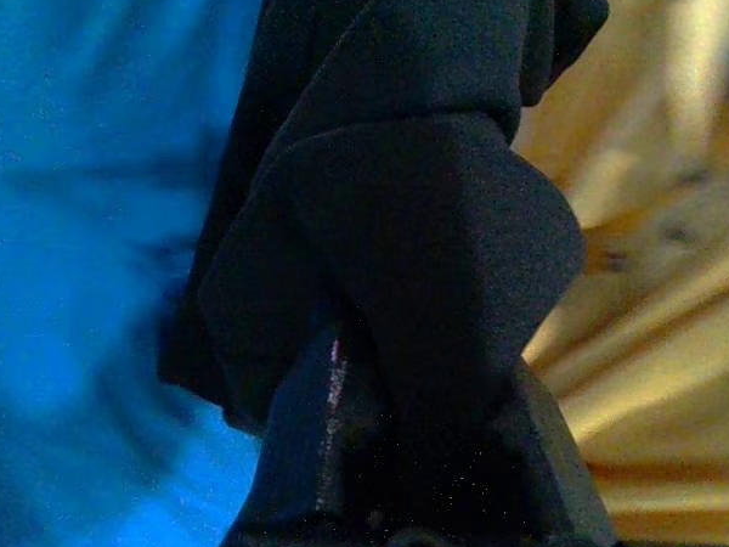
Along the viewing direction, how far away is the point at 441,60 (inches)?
About 3.3 in.
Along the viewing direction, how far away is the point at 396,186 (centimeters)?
7.3 cm from the camera.
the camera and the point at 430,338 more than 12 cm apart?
nope
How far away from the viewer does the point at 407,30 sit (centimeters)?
It's 8.7 cm away.
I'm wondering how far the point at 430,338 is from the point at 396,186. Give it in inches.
Around 0.9 in.
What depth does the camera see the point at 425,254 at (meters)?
Estimated at 0.067 m.
